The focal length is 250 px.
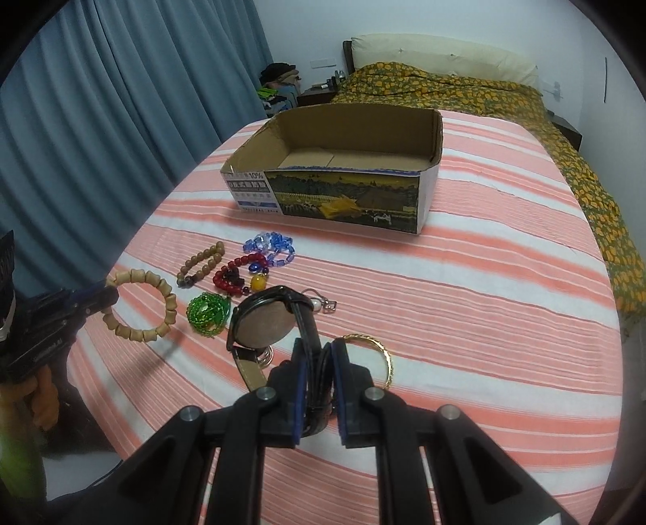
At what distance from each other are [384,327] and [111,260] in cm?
145.5

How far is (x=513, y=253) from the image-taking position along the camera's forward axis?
0.222m

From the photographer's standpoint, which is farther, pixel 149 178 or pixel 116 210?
pixel 149 178

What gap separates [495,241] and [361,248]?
0.166m

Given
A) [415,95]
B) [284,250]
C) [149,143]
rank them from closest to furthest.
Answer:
[284,250]
[149,143]
[415,95]

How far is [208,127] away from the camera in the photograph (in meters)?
1.392

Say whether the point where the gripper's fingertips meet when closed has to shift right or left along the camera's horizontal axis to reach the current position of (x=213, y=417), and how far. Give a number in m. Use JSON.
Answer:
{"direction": "left", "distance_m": 0.034}

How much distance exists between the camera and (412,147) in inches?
13.85

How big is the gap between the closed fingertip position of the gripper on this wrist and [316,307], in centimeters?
11.7

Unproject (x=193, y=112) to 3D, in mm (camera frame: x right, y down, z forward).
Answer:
(-836, -1123, 1235)

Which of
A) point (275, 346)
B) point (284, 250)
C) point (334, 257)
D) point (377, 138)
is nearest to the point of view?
point (275, 346)

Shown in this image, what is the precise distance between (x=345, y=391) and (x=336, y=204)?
0.242m

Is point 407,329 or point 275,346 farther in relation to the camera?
point 275,346

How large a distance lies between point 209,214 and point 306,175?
22.6 cm

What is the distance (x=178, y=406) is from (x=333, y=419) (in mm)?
170

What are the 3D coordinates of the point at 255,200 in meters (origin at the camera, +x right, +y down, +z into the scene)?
(-0.090, -0.114, 0.338)

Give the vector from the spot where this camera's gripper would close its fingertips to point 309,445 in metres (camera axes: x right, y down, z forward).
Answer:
(-0.008, 0.102, 0.044)

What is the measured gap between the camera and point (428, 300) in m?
0.224

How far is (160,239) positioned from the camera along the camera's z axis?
1.329 feet

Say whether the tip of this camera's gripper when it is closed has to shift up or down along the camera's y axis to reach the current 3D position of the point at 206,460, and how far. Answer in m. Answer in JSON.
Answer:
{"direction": "down", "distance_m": 0.018}

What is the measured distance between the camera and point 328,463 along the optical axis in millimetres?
161

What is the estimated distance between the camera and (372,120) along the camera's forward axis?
34.3 centimetres

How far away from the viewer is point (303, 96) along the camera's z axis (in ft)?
6.094

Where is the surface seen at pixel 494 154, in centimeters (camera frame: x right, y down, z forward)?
(33.4, -23.6, 33.7)

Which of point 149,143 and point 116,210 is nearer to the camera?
point 116,210

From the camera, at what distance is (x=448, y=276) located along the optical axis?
0.232 metres

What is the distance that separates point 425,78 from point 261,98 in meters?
1.351
